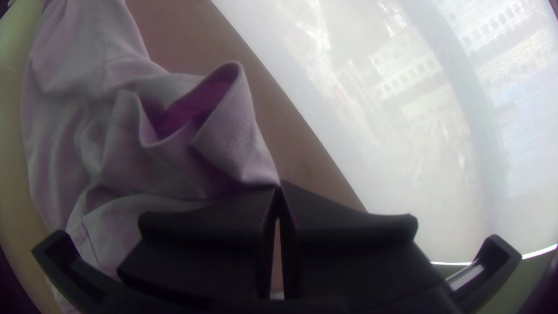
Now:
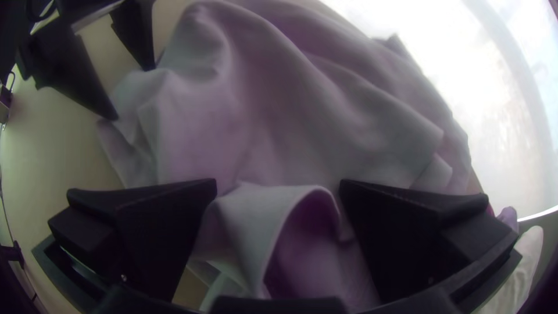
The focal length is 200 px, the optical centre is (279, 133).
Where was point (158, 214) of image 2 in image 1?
on the gripper
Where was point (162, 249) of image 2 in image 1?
on the gripper
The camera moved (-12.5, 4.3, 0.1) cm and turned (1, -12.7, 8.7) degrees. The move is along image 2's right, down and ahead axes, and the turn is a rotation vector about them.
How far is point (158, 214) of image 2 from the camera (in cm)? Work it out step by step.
Same point in image 1: it moves with the camera, so can't triangulate
Depth by eye ≈ 5.4 cm
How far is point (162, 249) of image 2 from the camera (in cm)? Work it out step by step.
Same point in image 1: it moves with the camera, so can't triangulate
Depth by eye ≈ 5.3 cm
